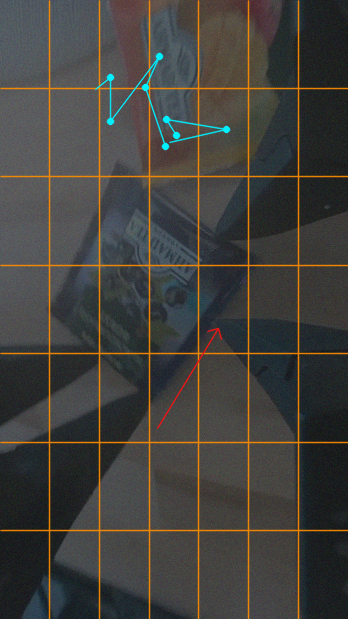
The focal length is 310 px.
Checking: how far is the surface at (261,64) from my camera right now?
8.3 cm
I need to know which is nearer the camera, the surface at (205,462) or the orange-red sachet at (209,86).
The orange-red sachet at (209,86)
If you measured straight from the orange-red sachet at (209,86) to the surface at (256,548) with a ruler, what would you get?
16.6 cm
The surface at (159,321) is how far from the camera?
11.2 cm
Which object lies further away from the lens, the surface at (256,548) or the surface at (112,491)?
The surface at (112,491)
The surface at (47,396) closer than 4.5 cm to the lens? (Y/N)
N
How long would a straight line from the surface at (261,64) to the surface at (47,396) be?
11.1 cm
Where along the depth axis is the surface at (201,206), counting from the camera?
10.0 cm
